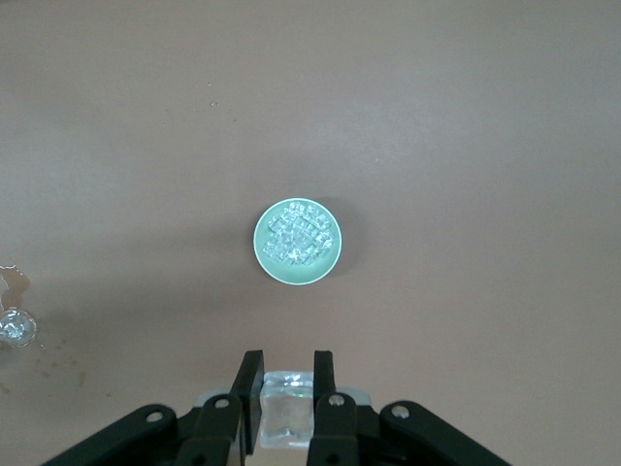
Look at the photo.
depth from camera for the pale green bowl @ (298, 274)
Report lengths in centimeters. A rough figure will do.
The pale green bowl @ (298, 274) sits about 60 cm away.
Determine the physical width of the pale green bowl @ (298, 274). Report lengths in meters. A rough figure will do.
That'd be about 0.13 m.
